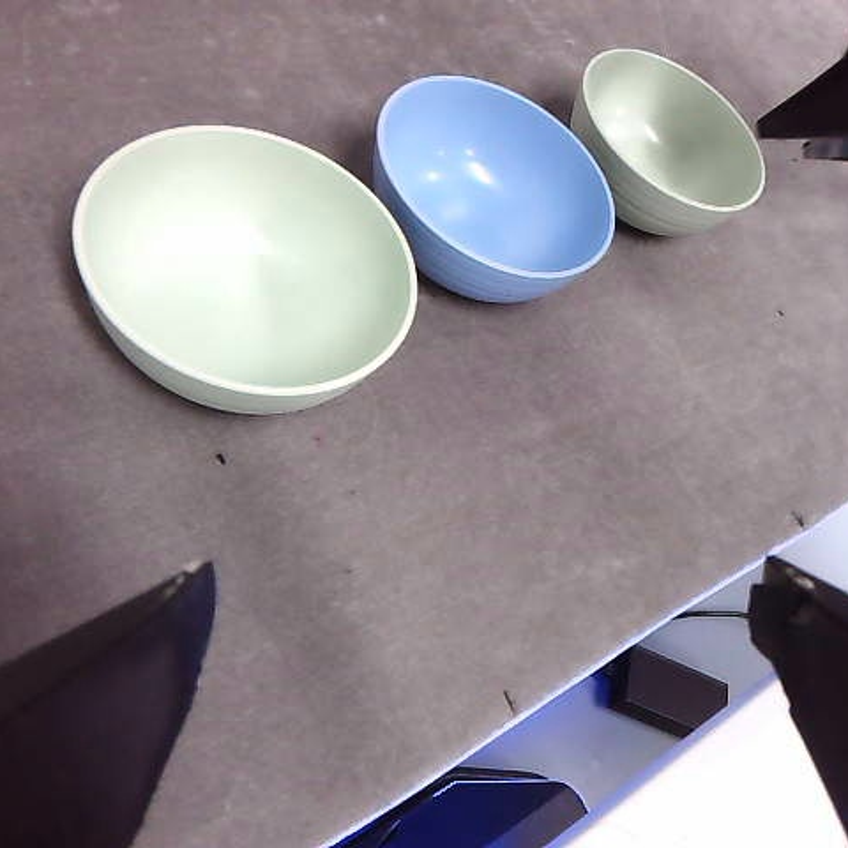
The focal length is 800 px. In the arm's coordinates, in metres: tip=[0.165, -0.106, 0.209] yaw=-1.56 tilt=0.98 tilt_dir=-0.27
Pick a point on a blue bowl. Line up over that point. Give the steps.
Blue bowl: at (497, 195)
Going straight down, the gripper lands at: (269, 804)
Error right in the picture ≈ 0.088 m
Error up in the picture ≈ 0.336 m
Picture right, in the arm's axes = (cos(yaw), sin(yaw)) = (cos(-1.56), sin(-1.56)) = (0.011, -1.000)
Picture up, in the arm's axes = (-sin(yaw), cos(yaw)) = (1.000, 0.011)
Move = error right * picture right + error up * picture up = 0.088 * (0.011, -1.000) + 0.336 * (1.000, 0.011) = (0.337, -0.084) m
Goal = tip + move = (0.165, -0.106) + (0.337, -0.084) = (0.502, -0.190) m
Distance to move = sqrt(0.337^2 + (-0.084)^2) = 0.347 m
Already lined up (within 0.02 m)? 0.347 >= 0.02, so no
